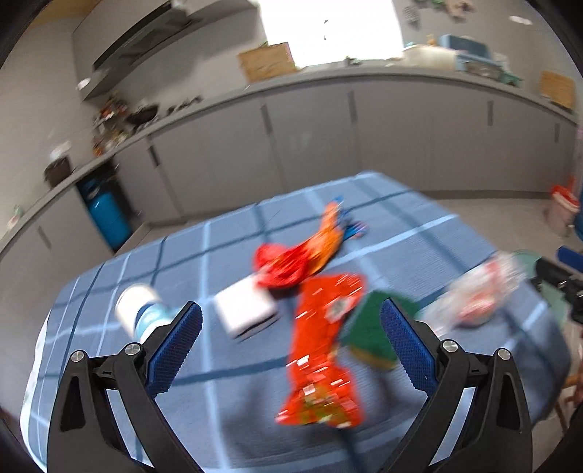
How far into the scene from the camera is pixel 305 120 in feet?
3.317

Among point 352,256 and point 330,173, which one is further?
point 330,173

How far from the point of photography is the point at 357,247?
0.297 metres

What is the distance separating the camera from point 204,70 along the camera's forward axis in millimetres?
1307

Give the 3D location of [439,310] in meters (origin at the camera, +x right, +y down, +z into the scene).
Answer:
(0.132, 0.062, 0.159)

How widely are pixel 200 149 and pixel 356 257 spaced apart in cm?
122.1

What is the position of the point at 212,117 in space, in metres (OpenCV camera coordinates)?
(-0.418, -0.665, 1.053)

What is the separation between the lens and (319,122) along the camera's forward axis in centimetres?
100.1

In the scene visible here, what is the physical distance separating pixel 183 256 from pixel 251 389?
0.875 feet

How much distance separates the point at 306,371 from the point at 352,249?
0.581 feet

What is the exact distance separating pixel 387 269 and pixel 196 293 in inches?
9.91

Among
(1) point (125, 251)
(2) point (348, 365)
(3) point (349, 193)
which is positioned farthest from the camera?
(1) point (125, 251)

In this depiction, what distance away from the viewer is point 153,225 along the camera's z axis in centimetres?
165.9

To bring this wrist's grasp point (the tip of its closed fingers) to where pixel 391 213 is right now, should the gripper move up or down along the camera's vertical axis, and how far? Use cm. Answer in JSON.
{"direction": "up", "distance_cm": 7.8}

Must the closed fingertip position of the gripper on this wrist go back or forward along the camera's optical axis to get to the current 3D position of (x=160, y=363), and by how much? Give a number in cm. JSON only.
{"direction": "back", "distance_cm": 6.9}

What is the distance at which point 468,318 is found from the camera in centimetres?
14.4

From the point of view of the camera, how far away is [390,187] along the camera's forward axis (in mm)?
407

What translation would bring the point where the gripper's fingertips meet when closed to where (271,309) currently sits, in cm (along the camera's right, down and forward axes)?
(-1.8, 3.7, 9.1)

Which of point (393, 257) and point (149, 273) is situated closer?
point (393, 257)

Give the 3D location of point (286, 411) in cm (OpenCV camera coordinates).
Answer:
(-0.3, 14.5, 14.9)

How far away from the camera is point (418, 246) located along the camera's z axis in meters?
0.270

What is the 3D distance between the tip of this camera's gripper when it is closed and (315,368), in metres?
0.086

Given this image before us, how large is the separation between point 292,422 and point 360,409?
5.7 cm

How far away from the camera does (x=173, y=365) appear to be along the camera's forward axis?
0.236 ft

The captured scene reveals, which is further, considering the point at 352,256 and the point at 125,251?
the point at 125,251

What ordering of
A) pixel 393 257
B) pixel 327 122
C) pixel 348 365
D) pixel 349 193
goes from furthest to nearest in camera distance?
pixel 327 122
pixel 349 193
pixel 393 257
pixel 348 365

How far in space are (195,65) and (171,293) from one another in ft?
6.084
